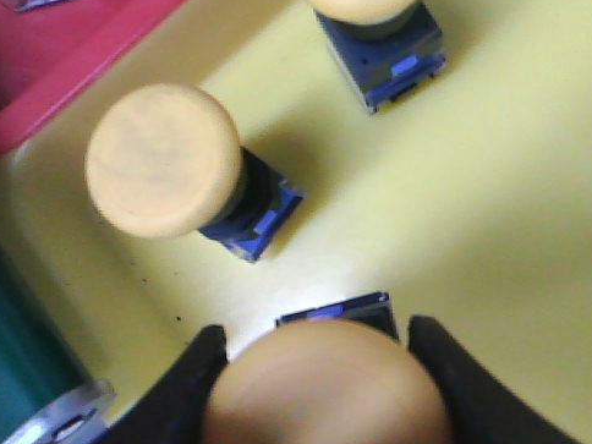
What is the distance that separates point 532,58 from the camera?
0.205 metres

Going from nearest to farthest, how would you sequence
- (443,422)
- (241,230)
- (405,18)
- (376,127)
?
(443,422) < (405,18) < (241,230) < (376,127)

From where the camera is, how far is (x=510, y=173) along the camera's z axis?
0.201 metres

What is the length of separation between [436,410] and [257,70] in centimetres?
16.6

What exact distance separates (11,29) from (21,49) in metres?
0.010

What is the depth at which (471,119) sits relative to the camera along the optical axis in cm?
20.6

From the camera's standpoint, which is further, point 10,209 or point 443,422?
point 10,209

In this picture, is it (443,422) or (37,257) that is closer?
(443,422)

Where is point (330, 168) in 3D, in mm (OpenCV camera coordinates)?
(12, -19, 214)

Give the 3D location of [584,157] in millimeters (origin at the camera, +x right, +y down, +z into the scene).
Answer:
(95, -21, 197)

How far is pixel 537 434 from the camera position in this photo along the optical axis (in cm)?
7.4

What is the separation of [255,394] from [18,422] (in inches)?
3.51

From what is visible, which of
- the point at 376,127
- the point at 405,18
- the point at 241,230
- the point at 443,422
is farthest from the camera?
the point at 376,127

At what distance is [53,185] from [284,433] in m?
0.159

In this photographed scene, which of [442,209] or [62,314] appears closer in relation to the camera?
[62,314]

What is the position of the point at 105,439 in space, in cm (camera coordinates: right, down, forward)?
(-2.4, 2.7, 7.8)

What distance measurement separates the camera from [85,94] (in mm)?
204

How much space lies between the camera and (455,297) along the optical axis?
0.198 m

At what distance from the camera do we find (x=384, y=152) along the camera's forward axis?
0.692ft

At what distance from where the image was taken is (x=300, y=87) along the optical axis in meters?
0.221

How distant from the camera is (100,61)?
201 millimetres

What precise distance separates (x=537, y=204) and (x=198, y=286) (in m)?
0.119

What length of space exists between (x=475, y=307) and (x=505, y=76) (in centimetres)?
8.0
